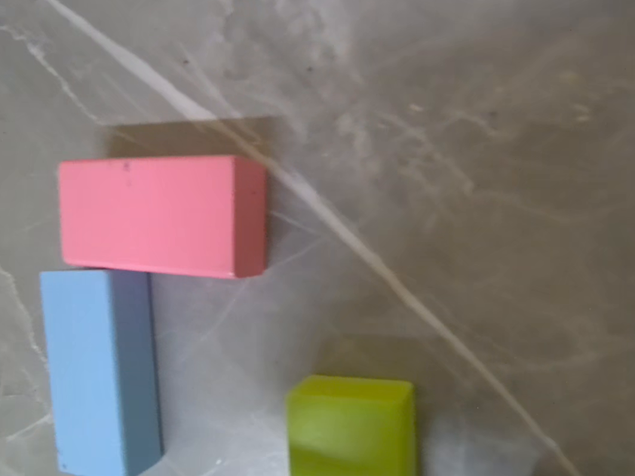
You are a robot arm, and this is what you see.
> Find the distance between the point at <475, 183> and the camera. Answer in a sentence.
Looking through the camera, the point at <475, 183> is about 9.5cm away.
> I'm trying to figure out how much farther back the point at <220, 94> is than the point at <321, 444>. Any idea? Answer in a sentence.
The depth of the point at <220, 94> minus the depth of the point at <321, 444> comes out to 3.0cm.
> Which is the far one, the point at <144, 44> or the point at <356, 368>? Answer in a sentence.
Of the point at <144, 44> and the point at <356, 368>, the camera is farther from the point at <144, 44>.
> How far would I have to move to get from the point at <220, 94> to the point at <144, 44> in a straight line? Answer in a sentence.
The distance of the point at <220, 94> from the point at <144, 44> is about 3.2cm.
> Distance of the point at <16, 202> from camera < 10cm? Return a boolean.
false
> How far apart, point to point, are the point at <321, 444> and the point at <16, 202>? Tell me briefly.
Straight-line distance, the point at <321, 444> to the point at <16, 202>: 14.0cm.
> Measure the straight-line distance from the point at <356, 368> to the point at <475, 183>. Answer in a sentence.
In the real scene, the point at <356, 368> and the point at <475, 183> are separated by 5.4cm, point to point.
